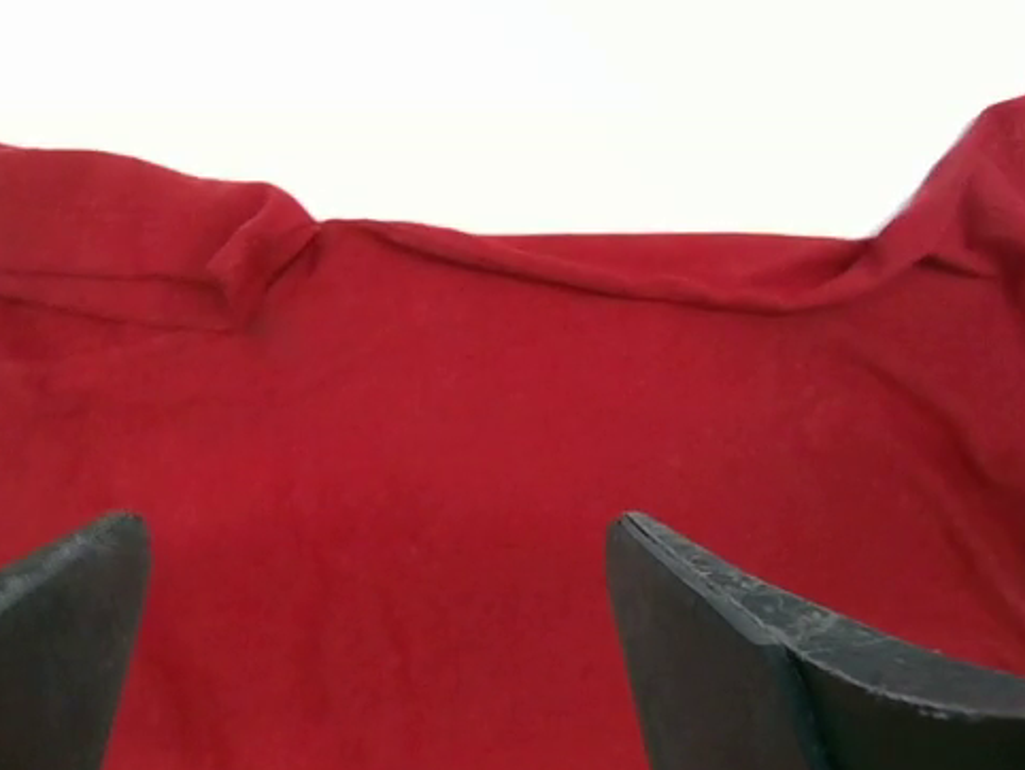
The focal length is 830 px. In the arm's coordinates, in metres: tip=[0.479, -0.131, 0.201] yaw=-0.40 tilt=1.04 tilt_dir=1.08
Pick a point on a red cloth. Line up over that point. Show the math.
Red cloth: pixel (375, 432)
Spot straight below the gripper: (328, 544)
Error right in the picture ≈ 0.018 m
Error up in the picture ≈ 0.045 m
Picture right, in the arm's axes = (cos(yaw), sin(yaw)) = (cos(-0.40), sin(-0.40)) = (0.921, -0.389)
Picture up, in the arm's axes = (-sin(yaw), cos(yaw)) = (0.389, 0.921)
Move = error right · picture right + error up · picture up = 0.018 · (0.921, -0.389) + 0.045 · (0.389, 0.921) = (0.034, 0.034) m
Goal = tip + move = (0.479, -0.131) + (0.034, 0.034) = (0.513, -0.097) m
Length of the move = √(0.034² + 0.034²) = 0.048 m
Already lined up (within 0.02 m)? 0.048 ≥ 0.02, so no
